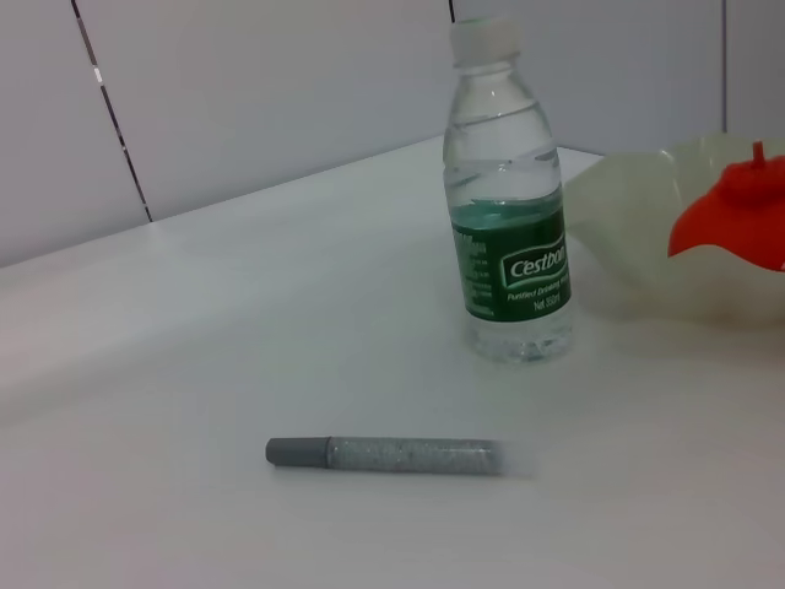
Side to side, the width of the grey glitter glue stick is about 1.6 centimeters.
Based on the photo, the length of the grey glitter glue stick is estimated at 12.8 centimeters.
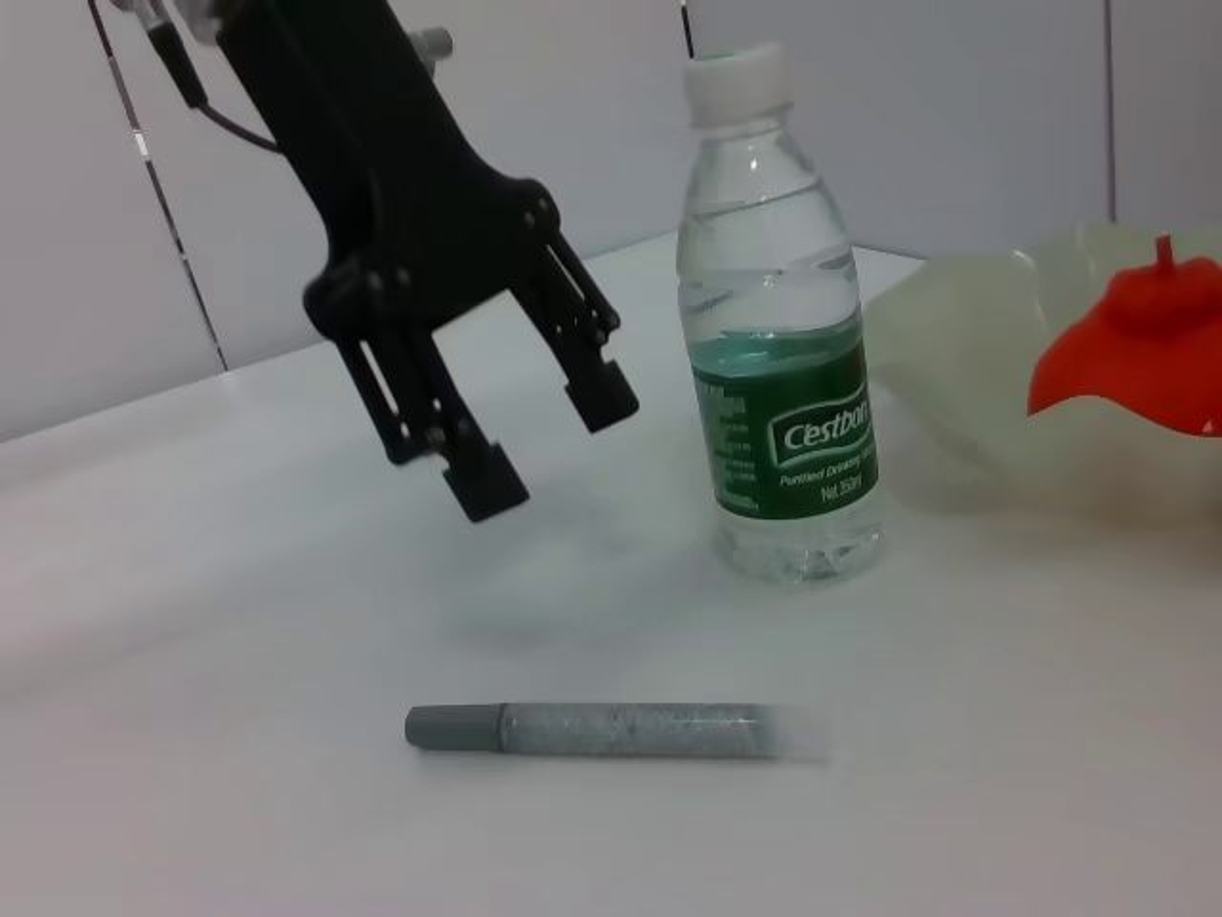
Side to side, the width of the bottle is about 5.8 centimeters.
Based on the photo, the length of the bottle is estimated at 18.0 centimeters.
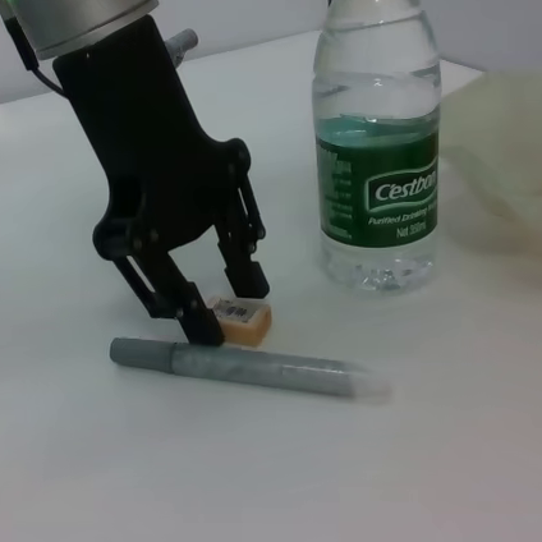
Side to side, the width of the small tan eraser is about 2.6 centimeters.
